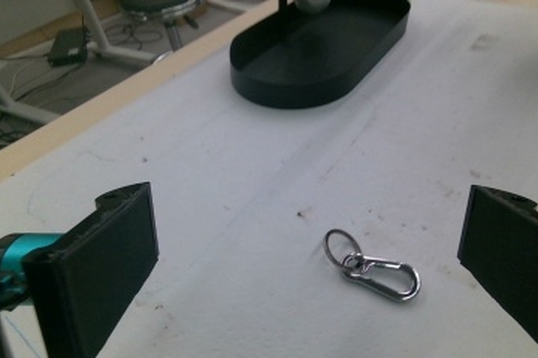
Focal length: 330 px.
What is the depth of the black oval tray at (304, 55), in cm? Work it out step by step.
True size ≈ 19.2 cm
Edge pixels: (230, 61), (390, 48)
Size in pixels = √((390 - 230)² + (61 - 48)²) = 161 px
Depth = focal length · true size / size in pixels = 330 · 19.2 / 161 = 39.4 cm
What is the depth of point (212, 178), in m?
0.279
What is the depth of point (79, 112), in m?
0.393
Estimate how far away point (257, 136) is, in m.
0.312
